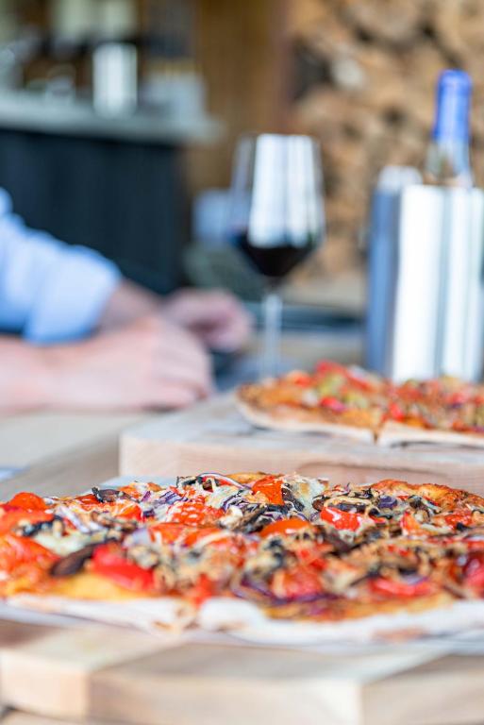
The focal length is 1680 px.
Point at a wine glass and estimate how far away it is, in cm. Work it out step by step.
Pixel: (276, 218)
Edges: (267, 377), (280, 135)
Apparent span = sqrt((280 - 267)^2 + (377 - 135)^2) = 242 px
Actual span ≈ 21.2 cm
Depth = focal length * actual span / apparent span = 1680 * 21.2 / 242 = 147.2 cm
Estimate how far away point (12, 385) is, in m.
1.385
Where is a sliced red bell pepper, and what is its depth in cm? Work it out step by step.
Pixel: (401, 588)
Edges: (370, 586), (435, 590)
Apparent span = sqrt((435 - 370)^2 + (590 - 586)^2) = 65 px
Actual span ≈ 3.5 cm
Depth = focal length * actual span / apparent span = 1680 * 3.5 / 65 = 90.5 cm
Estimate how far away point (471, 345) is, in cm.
145.9
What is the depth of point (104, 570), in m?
0.917
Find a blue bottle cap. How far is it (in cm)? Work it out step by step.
Pixel: (453, 107)
Edges: (449, 140), (456, 70)
Apparent span = sqrt((456 - 449)^2 + (140 - 70)^2) = 70 px
Actual span ≈ 5.8 cm
Depth = focal length * actual span / apparent span = 1680 * 5.8 / 70 = 139.2 cm
